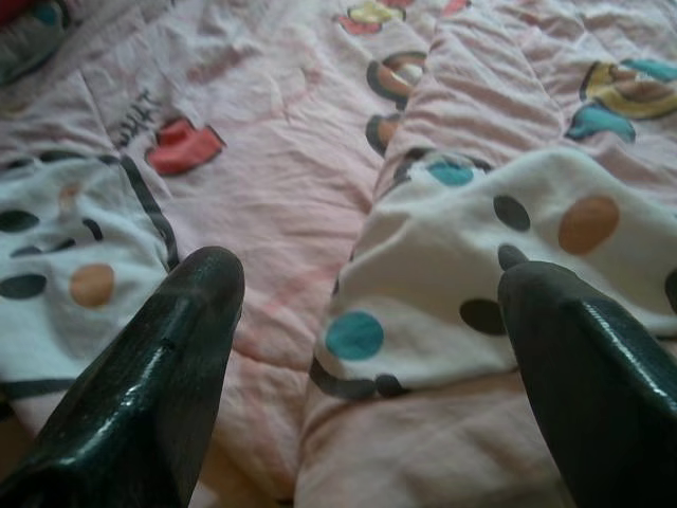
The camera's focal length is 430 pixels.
Please report the distance between the lens and pixel (x=540, y=372).

8.3 centimeters

Checking: how far is pixel (x=509, y=447) from my camera right now?

18.7 centimeters

Compared with pixel (x=374, y=435), is pixel (x=261, y=223) closer to the camera?

no

Along the viewing direction, how far away is pixel (x=99, y=192)?

30.9 centimeters

Tell me the distance from the viewpoint to pixel (x=389, y=423).

19.0 centimeters

how far is it pixel (x=99, y=192) to pixel (x=540, y=372)

31.9 centimeters

